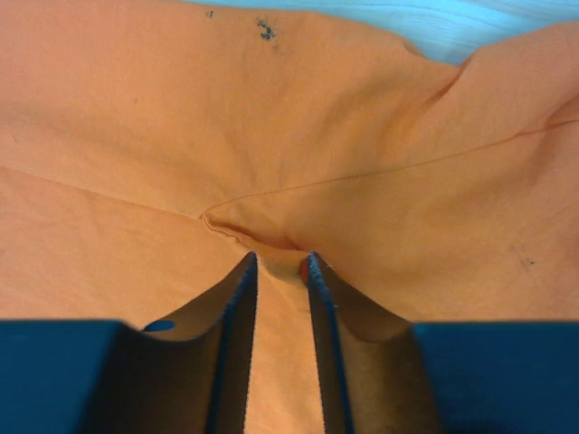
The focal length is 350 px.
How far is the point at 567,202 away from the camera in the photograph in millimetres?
144

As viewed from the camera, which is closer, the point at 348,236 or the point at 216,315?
the point at 216,315

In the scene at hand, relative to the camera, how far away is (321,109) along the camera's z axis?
0.145 meters

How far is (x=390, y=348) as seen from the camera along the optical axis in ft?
0.138

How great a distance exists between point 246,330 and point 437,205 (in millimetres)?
102

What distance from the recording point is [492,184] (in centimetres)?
14.8

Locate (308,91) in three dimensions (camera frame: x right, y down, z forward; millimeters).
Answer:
(10, -52, 146)

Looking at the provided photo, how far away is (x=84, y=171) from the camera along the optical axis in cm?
19.0

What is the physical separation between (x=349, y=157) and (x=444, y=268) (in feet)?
0.227

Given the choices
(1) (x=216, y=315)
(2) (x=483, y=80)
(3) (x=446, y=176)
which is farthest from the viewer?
(3) (x=446, y=176)

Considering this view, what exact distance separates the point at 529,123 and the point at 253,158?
0.115 meters

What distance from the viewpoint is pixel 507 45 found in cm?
12.9

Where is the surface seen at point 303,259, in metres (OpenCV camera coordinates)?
(0.009, 0.021, 0.166)

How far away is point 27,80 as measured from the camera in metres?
0.185

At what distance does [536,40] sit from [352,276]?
0.120m

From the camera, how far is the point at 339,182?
0.520 ft

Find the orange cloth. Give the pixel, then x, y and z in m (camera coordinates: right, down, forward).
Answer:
(270, 117), at (-0.007, -0.044, 0.159)
